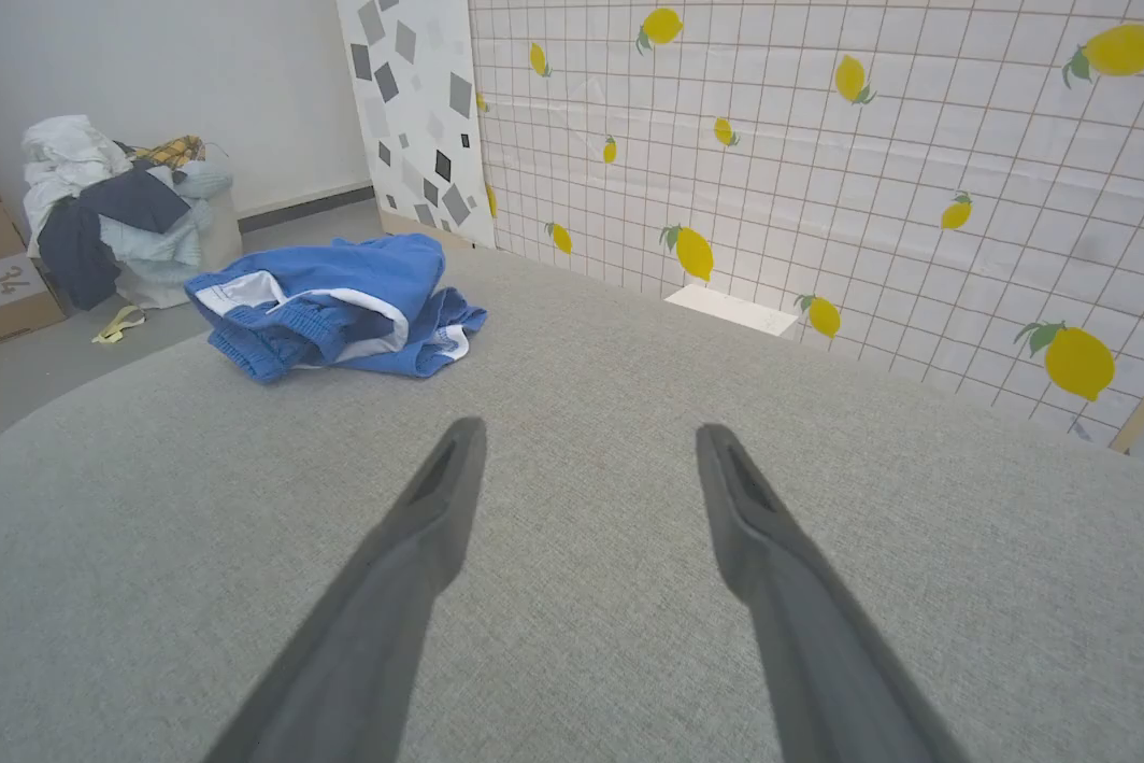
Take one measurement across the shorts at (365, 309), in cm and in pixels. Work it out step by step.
True size ≈ 18.2 cm
Opposite edges: (209, 322), (465, 301)
Size in pixels = √((465 − 209)² + (322 − 301)²) = 257 px
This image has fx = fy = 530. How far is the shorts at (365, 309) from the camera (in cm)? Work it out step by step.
Depth = focal length × true size / size in pixels = 530 × 18.2 / 257 = 37.5 cm
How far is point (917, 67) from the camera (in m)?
0.656
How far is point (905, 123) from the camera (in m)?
0.690
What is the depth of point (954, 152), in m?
0.670
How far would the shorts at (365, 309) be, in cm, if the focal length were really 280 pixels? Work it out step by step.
Depth = focal length × true size / size in pixels = 280 × 18.2 / 257 = 19.8 cm
